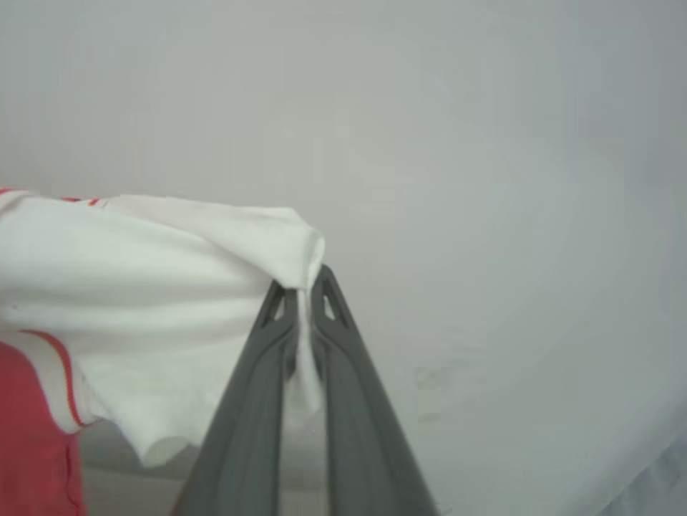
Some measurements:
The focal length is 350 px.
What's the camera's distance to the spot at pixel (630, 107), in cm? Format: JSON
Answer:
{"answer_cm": 37.7}
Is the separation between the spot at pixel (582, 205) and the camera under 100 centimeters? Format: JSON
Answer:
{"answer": true}
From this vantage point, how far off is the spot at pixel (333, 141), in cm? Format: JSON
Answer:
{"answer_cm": 37.4}
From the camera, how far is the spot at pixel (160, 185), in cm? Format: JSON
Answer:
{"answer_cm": 35.6}
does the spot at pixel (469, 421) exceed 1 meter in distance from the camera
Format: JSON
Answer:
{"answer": false}
